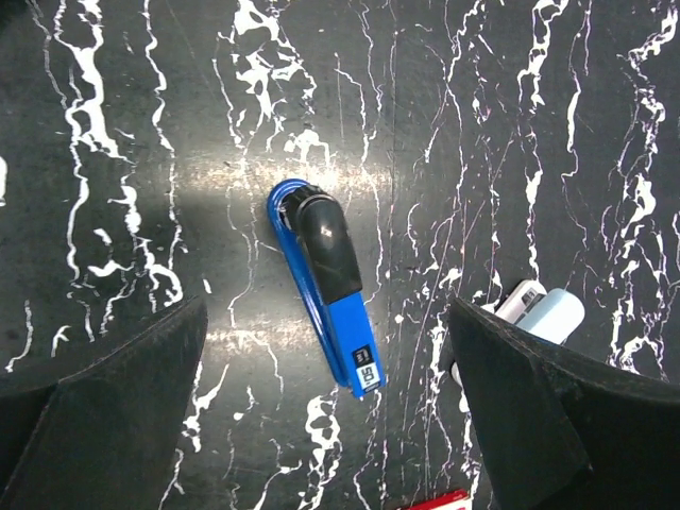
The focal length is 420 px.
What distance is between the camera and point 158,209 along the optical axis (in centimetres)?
26.0

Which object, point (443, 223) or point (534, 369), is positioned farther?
point (443, 223)

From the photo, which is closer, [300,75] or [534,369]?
[534,369]

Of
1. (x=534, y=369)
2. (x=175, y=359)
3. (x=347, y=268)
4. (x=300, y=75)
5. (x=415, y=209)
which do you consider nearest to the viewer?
(x=534, y=369)

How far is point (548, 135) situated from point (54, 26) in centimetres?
35.1

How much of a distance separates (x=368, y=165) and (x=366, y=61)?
0.07 m

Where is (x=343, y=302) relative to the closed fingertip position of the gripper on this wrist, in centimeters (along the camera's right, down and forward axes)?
(0.9, 0.8, 9.8)

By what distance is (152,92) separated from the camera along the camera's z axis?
0.823ft

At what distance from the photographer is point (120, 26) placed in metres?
0.24

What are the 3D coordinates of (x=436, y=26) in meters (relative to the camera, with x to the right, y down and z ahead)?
(0.075, -0.167, 0.297)

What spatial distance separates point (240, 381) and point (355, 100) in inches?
8.31

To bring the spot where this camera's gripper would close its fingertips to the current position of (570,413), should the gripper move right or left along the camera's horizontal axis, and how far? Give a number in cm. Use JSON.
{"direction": "right", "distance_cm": 4.5}

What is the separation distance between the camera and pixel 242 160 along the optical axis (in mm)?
271

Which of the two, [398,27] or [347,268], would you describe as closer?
[347,268]

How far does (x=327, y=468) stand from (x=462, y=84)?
0.31m

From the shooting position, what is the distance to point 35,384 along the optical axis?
0.235 feet

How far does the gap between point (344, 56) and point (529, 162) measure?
0.561 feet

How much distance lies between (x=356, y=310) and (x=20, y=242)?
20.2cm

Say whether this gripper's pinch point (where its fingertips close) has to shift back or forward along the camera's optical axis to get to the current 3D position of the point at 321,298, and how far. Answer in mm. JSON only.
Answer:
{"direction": "forward", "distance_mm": 94}

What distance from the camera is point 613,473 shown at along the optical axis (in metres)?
0.07

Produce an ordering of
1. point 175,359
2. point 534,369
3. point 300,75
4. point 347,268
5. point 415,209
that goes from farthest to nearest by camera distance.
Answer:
point 415,209, point 300,75, point 347,268, point 175,359, point 534,369

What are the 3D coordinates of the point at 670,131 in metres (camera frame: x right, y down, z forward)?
(0.308, -0.116, 0.374)

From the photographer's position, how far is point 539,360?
0.289 ft

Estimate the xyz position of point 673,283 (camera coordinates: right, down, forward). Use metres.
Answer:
(0.331, 0.024, 0.399)

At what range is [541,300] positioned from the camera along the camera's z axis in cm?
31.3

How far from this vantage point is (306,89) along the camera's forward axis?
10.90 inches

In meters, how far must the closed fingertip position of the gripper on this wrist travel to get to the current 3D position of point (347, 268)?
0.09
